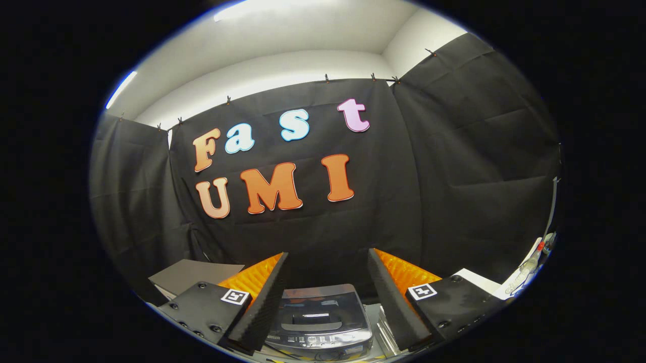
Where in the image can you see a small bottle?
[530, 264]

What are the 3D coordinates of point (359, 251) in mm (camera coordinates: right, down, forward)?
(218, 535, 1025)

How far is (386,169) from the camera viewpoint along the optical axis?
1.05 metres

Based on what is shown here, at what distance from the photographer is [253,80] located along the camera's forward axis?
1.08 m

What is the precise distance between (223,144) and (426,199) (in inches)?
60.65

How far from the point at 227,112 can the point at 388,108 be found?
129.3cm

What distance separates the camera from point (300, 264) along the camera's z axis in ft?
3.29

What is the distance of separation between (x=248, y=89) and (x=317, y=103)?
688mm

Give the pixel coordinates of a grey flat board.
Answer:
[194,275]

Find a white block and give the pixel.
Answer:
[386, 327]

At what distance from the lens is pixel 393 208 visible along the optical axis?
1.04 meters

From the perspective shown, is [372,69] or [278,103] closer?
[278,103]

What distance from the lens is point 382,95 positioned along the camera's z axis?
3.557 feet

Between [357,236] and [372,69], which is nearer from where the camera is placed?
[357,236]

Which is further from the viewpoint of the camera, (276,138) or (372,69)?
(372,69)

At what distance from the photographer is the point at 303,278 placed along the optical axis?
3.283ft

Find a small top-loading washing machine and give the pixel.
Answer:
(319, 320)

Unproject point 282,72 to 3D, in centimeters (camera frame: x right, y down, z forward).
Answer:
(-42.0, -119.1, 110.6)

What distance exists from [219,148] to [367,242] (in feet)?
4.31

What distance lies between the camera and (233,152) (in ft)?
3.23

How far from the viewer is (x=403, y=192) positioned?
105.0cm
